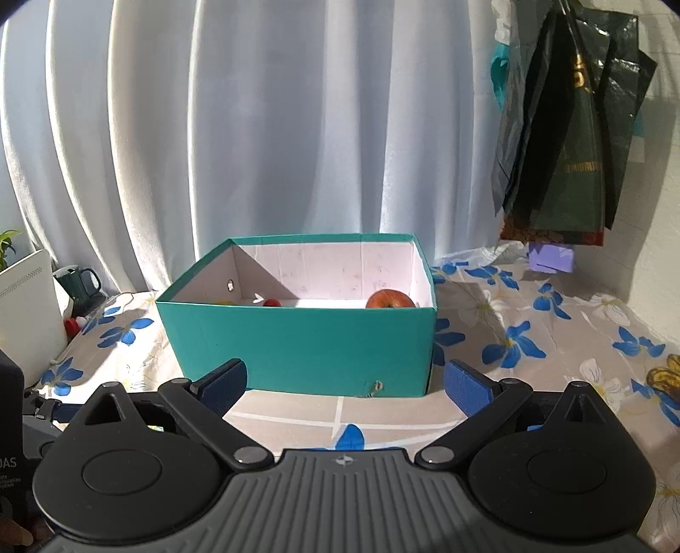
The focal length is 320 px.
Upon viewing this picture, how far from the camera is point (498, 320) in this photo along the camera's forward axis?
0.420 meters

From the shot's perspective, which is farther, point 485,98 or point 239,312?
point 485,98

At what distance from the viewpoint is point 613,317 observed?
38.5cm

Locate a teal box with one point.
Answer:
(306, 345)

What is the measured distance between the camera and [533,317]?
407mm

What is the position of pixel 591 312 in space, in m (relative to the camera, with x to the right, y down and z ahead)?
(0.413, 0.042, 0.409)

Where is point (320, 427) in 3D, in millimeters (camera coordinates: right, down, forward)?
(-23, 135, 282)

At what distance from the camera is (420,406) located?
298 millimetres

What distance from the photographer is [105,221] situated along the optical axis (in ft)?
1.588

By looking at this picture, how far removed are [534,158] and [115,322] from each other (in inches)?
27.94

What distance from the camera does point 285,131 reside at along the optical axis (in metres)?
0.478

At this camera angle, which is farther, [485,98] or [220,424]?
[485,98]

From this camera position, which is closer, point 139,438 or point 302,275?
point 139,438

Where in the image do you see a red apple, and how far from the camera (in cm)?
(389,298), 38.8 cm

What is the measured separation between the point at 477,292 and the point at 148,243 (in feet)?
1.927

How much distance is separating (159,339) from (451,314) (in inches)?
17.07

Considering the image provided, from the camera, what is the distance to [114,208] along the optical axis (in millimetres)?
488

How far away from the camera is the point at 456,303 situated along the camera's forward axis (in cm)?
47.0

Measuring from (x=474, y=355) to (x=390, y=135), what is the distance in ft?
1.255
